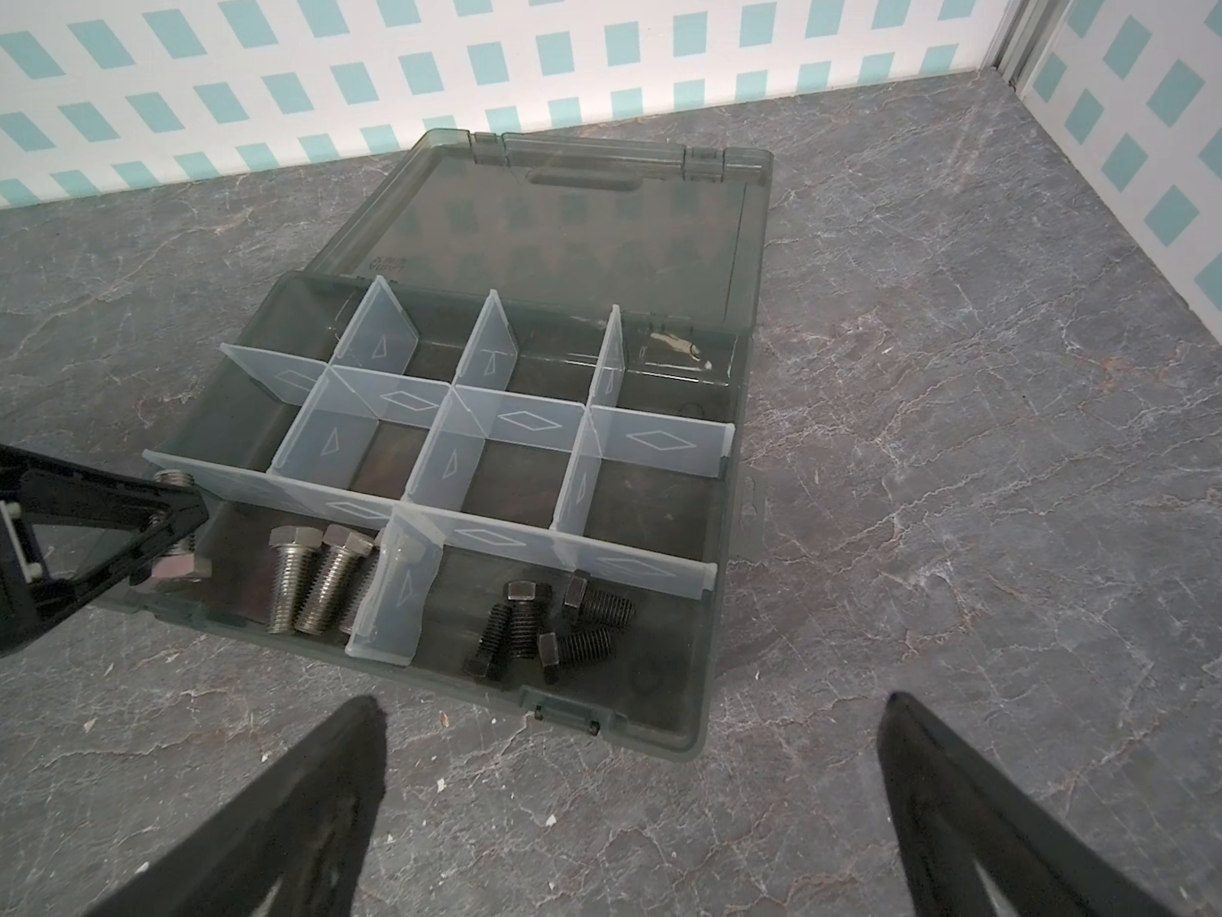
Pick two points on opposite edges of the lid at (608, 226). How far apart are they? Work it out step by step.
Real size ≈ 30.5 cm
Edges: (362, 205), (762, 240)
Size in pixels = √((762 - 362)² + (240 - 205)²) = 402 px
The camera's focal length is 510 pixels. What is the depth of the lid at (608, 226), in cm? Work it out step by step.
Distance = focal length × real size / size in pixels = 510 × 30.5 / 402 = 38.7 cm
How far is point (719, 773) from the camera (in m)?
0.227
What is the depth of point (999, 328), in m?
0.328
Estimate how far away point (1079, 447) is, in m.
0.287
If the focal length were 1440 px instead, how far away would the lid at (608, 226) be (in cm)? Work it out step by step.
Distance = focal length × real size / size in pixels = 1440 × 30.5 / 402 = 109.3 cm
